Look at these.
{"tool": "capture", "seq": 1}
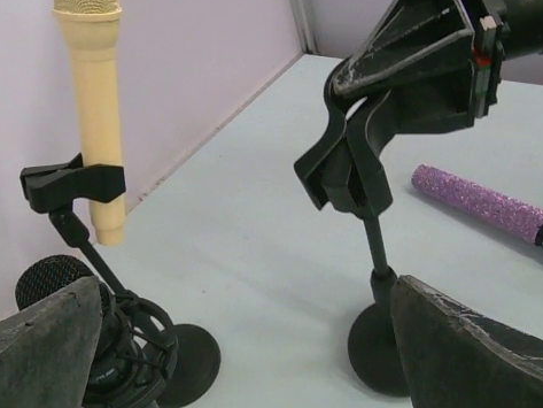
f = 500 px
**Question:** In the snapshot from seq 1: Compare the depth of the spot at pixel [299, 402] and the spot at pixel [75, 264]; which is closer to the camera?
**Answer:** the spot at pixel [75, 264]

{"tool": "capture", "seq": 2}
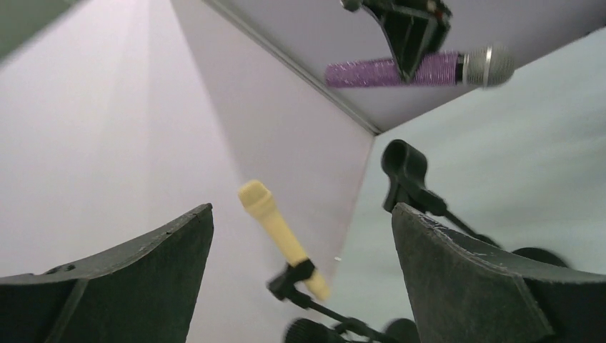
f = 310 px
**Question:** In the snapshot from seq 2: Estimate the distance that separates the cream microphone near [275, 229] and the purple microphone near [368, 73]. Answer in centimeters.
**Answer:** 26.9 cm

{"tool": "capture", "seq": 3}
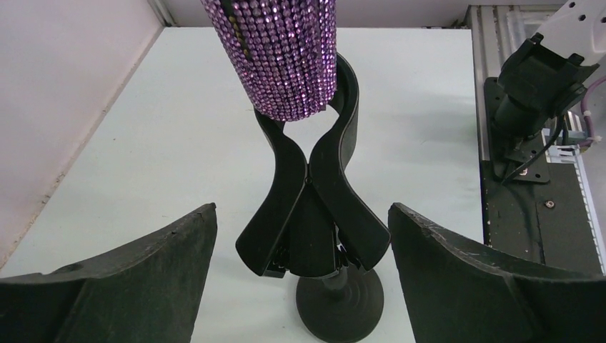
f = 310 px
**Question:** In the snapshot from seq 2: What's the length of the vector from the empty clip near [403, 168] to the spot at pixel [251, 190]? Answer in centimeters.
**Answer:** 22.8 cm

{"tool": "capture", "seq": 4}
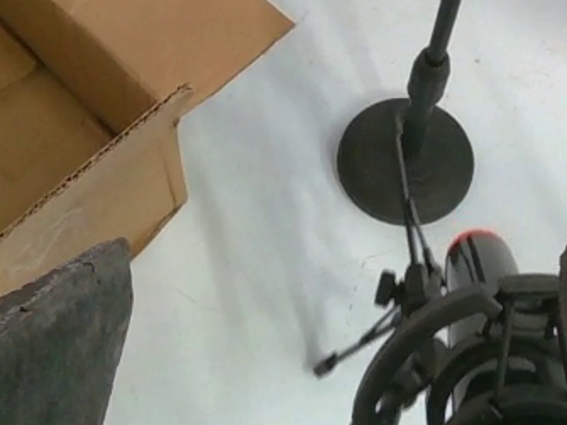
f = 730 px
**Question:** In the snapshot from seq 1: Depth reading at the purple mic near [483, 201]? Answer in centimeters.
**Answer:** 62.7 cm

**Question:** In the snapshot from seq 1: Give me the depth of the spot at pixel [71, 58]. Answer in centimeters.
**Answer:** 36.9 cm

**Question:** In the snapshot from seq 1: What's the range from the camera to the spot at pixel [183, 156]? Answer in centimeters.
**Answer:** 94.2 cm

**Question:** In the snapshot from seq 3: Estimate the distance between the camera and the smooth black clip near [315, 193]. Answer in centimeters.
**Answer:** 10.9 cm

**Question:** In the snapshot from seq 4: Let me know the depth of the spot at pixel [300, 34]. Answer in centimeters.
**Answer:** 63.8 cm

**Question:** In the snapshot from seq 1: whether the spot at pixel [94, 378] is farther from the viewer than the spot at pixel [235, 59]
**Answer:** no

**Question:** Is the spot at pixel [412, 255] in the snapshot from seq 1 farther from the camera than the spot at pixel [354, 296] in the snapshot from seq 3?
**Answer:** yes

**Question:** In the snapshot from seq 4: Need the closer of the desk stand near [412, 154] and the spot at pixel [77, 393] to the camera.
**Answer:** the spot at pixel [77, 393]

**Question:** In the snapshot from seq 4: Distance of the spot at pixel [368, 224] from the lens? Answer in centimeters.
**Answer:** 56.8 cm

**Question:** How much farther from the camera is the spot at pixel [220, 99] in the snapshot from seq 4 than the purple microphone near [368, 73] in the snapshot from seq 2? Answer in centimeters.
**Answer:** 19.4 cm

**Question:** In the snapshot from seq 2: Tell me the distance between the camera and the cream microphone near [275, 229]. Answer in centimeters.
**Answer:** 48.3 cm

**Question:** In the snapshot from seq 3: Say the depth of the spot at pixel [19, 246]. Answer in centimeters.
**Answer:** 49.9 cm

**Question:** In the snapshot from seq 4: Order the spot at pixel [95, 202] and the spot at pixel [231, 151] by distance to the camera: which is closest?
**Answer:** the spot at pixel [95, 202]

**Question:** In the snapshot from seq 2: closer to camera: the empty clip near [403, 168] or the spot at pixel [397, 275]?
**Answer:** the empty clip near [403, 168]

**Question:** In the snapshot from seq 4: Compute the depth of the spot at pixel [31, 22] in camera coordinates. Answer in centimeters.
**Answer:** 57.5 cm

